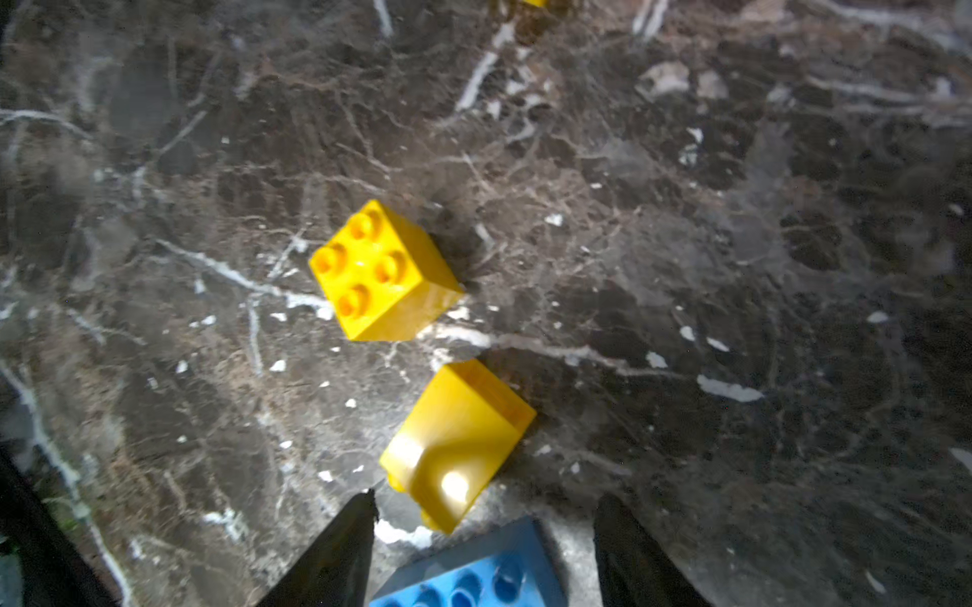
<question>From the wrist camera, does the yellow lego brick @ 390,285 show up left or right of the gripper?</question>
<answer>Left.</answer>
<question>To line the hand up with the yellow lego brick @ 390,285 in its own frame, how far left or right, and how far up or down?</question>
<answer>Left 2.9 cm, then up 4.7 cm.</answer>
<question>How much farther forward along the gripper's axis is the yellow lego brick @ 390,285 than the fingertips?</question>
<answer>About 3.5 cm.</answer>
